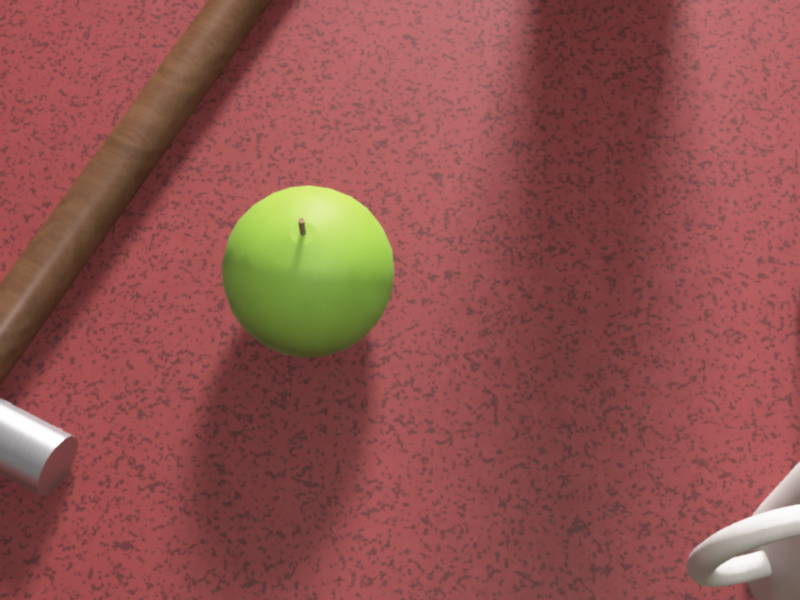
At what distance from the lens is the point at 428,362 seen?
0.531 metres

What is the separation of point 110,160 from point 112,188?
13 millimetres

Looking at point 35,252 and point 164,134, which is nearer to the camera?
point 35,252

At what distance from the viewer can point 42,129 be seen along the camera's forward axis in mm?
584

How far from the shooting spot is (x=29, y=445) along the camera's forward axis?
486 mm

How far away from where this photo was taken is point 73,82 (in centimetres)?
59.6

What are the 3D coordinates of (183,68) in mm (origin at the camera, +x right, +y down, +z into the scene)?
(-100, -107, 568)

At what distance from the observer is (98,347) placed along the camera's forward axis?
53.4 centimetres

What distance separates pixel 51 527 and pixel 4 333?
8.3cm

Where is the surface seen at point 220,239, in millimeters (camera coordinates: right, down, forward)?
(-82, -27, 557)

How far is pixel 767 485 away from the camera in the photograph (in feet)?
1.661

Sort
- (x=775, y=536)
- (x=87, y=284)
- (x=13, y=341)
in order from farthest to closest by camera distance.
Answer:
(x=87, y=284), (x=13, y=341), (x=775, y=536)

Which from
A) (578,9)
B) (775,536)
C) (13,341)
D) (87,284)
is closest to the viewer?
(775,536)

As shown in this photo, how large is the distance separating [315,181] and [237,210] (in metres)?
0.039

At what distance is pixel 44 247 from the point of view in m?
0.527

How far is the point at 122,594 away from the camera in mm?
487

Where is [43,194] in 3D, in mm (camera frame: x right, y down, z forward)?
(-165, -49, 568)

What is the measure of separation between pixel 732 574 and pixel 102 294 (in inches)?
11.43

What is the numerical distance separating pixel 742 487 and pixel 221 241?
25.1cm

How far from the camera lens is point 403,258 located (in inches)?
21.78

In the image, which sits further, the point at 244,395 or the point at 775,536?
the point at 244,395

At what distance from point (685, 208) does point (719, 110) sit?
0.192 ft
